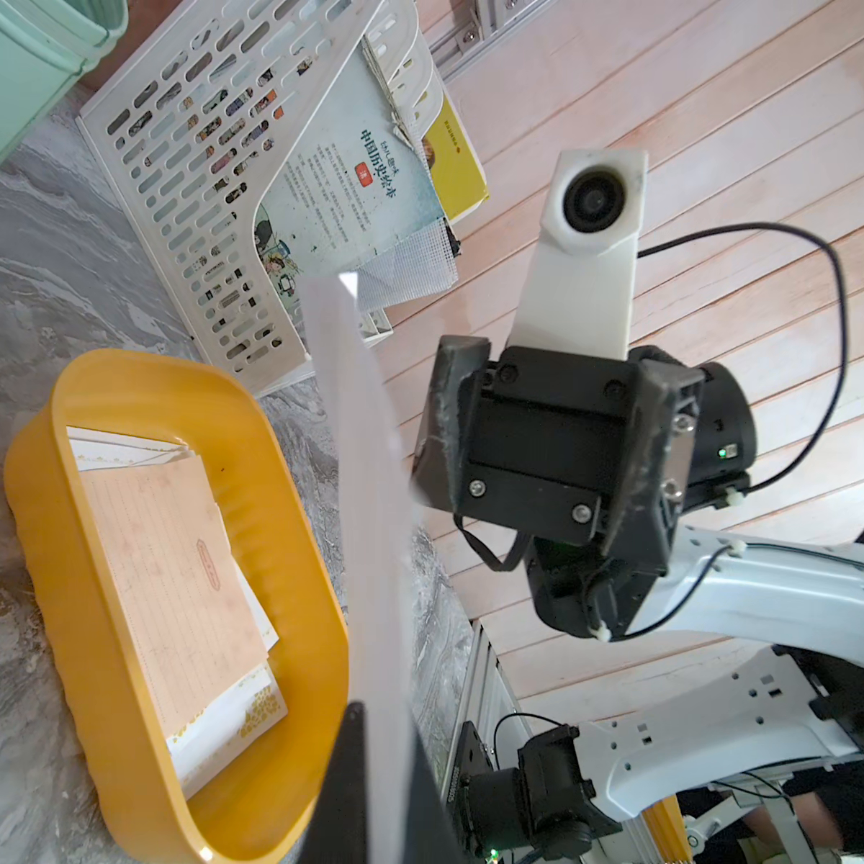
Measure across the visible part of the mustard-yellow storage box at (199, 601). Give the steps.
Real span ≈ 16.2 cm
Edges: (51, 645), (323, 565)
Apparent span = √((323 − 51)² + (645 − 565)²) = 284 px
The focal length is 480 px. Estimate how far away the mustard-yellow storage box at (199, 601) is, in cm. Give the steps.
Distance from the camera = focal length × real span ÷ apparent span = 480 × 16.2 ÷ 284 = 27.4 cm
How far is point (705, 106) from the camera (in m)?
0.596
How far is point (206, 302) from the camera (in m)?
0.401
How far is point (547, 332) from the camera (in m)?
0.190
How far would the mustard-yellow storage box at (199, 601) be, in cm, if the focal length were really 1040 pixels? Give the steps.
Distance from the camera = focal length × real span ÷ apparent span = 1040 × 16.2 ÷ 284 = 59.3 cm
